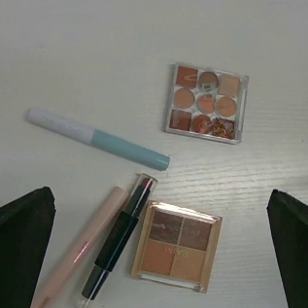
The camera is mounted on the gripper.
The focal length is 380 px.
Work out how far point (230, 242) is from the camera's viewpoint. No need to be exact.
34 cm

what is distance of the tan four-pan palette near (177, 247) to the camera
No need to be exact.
33 cm

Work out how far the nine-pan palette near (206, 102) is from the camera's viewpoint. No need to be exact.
35 cm

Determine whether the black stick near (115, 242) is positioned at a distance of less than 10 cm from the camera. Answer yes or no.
No

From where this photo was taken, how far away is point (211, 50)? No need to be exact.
36 cm

